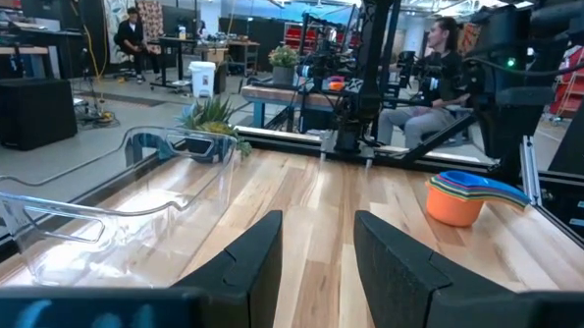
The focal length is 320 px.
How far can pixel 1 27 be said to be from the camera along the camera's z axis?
111.05 inches

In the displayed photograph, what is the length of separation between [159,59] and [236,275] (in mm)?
5064

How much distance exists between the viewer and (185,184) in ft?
1.856

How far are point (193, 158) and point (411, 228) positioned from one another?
443 mm

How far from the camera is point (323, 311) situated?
316mm

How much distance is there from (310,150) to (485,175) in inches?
16.11

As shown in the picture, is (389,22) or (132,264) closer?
(132,264)

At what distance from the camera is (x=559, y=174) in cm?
73.3

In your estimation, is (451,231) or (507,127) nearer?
(507,127)

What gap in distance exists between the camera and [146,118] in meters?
3.445

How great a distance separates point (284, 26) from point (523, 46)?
4.183 m

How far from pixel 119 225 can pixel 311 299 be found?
0.660ft

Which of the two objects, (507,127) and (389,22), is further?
(389,22)

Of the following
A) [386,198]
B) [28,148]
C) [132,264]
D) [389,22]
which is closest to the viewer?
[132,264]

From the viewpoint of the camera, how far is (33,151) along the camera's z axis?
2.697m

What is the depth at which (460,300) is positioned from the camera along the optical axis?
0.052 meters

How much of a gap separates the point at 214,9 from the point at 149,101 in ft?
5.024

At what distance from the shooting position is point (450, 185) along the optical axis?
1.618 feet

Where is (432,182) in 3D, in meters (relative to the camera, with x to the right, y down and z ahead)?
(0.230, 0.030, 0.518)

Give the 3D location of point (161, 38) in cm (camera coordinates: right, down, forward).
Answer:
(-175.8, -168.5, 430.4)

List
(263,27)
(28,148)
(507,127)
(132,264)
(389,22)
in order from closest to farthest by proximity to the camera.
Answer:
(132,264), (507,127), (389,22), (28,148), (263,27)

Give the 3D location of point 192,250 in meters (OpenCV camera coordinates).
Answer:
(-0.123, 0.108, 0.391)

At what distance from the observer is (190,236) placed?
0.420 meters
